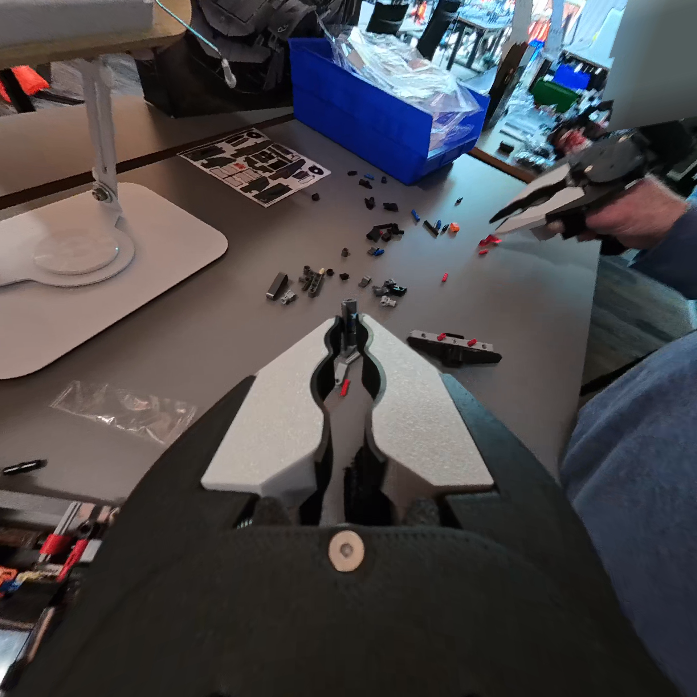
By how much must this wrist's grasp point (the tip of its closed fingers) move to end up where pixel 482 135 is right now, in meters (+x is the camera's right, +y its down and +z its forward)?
(0.709, -1.107, 1.391)

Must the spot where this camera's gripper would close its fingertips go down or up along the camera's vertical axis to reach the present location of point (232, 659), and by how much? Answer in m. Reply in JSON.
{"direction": "down", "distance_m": 0.057}

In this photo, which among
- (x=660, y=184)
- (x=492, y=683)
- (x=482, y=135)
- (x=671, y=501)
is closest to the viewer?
(x=492, y=683)

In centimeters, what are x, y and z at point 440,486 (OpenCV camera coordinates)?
(2.0, 3.0, 6.3)

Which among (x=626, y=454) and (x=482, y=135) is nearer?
(x=626, y=454)

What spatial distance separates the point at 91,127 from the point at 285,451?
1.131 ft

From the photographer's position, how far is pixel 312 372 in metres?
0.095

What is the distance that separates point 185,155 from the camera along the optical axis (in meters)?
0.405

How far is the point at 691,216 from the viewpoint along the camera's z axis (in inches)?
12.22

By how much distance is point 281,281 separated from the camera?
0.296 m

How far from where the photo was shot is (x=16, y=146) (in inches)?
13.57

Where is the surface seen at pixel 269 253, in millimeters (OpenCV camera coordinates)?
(-89, -107, 331)

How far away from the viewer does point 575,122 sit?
1.456 metres

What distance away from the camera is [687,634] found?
0.428 feet

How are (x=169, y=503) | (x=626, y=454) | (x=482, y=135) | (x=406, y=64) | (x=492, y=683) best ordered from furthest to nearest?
1. (x=482, y=135)
2. (x=406, y=64)
3. (x=626, y=454)
4. (x=169, y=503)
5. (x=492, y=683)

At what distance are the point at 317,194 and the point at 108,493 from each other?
40.7 centimetres

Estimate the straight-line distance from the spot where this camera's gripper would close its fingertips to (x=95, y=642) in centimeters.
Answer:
12.9

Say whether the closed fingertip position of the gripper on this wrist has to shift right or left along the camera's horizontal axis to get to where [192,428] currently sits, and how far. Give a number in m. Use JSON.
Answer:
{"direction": "left", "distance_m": 0.041}

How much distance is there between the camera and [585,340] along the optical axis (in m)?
0.359

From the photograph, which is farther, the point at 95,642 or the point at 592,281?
the point at 592,281

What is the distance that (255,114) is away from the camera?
0.518m

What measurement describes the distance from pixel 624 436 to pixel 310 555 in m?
0.264

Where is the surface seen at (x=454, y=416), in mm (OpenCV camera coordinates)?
(29, 19, 80)

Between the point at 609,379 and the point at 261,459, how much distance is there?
1174mm

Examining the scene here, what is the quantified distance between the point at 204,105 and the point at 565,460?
2.231 feet

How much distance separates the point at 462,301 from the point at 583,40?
290.06 inches

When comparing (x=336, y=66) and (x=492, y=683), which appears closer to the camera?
(x=492, y=683)
